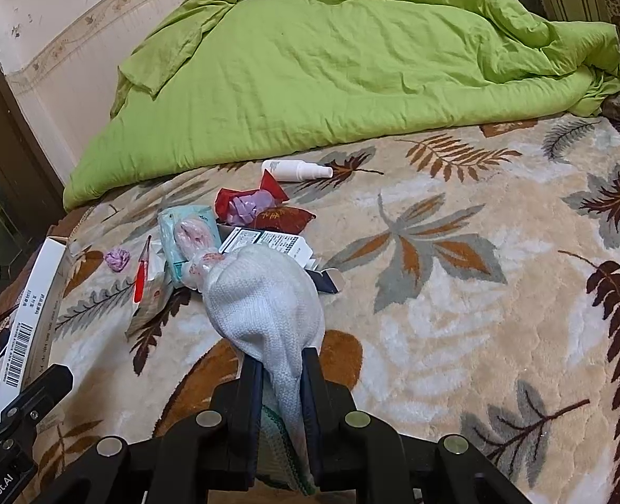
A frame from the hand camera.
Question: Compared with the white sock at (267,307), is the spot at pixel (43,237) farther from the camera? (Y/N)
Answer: Y

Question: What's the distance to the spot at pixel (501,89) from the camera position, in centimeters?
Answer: 42.6 cm

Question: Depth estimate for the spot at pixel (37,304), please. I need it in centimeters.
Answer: 12.5 cm

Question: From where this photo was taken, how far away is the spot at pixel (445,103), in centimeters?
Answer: 43.9 cm

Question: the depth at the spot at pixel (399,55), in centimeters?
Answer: 49.7 cm

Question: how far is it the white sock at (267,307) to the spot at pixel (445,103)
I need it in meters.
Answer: 0.473 m

